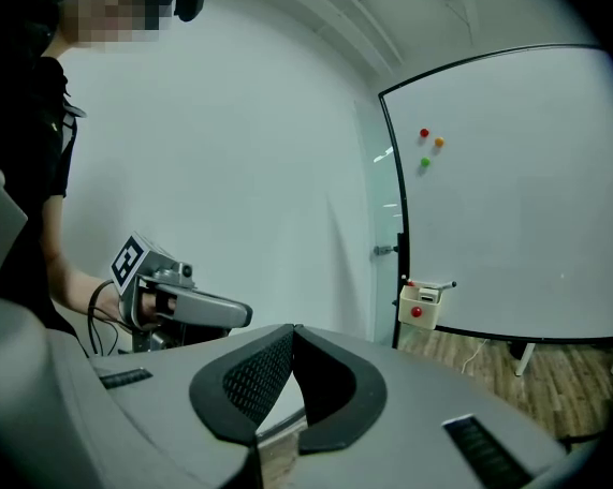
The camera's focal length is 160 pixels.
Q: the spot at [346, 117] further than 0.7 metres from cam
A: yep
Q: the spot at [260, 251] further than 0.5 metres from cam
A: yep
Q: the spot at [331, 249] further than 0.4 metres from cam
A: yep
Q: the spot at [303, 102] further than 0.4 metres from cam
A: yep
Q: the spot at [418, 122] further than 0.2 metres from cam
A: yep
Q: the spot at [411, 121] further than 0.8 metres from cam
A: nope
